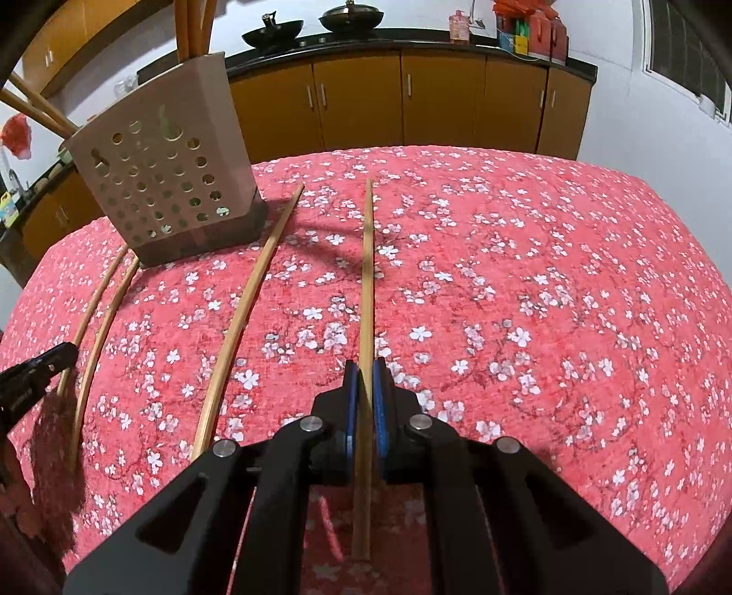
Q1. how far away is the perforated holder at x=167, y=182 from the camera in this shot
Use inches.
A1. 5.9 in.

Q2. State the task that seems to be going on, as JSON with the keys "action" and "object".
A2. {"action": "pick up", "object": "chopstick"}

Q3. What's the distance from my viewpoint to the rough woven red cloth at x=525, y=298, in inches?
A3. 6.1 in.

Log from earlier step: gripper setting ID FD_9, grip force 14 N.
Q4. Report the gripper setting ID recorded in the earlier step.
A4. FD_9

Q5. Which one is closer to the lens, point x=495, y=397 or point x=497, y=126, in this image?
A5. Point x=495, y=397.

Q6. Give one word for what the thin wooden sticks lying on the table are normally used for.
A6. Eating

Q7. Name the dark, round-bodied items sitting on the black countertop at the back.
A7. Cooking pans

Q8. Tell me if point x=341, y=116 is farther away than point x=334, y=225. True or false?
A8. True.

